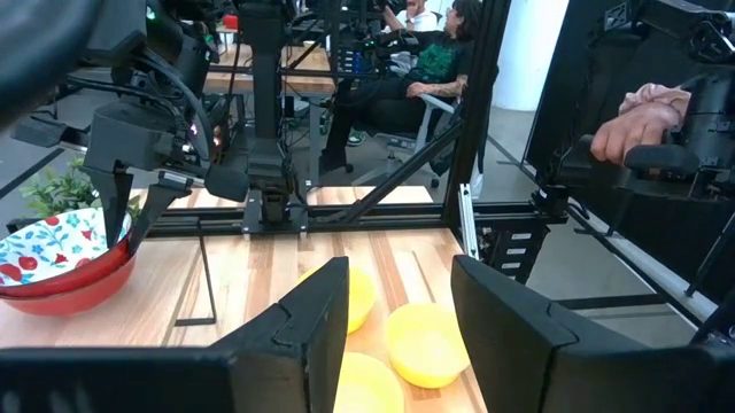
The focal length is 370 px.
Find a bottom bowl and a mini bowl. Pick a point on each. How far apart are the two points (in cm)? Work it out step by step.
Bottom bowl: at (67, 303), depth ≈ 31.0 cm
Mini bowl: at (430, 359), depth ≈ 50.0 cm
Difference across the image ≈ 35.8 cm
Depth difference = 50.0 - 31.0 = 19.0 cm
Total distance = √(difference across the image² + depth difference²) = √(35.8² + 19.0²) = 40.5 cm
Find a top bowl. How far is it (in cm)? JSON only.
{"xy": [57, 258], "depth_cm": 36.9}
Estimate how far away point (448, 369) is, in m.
0.480
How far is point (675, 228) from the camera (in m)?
2.040
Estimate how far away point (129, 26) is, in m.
0.259
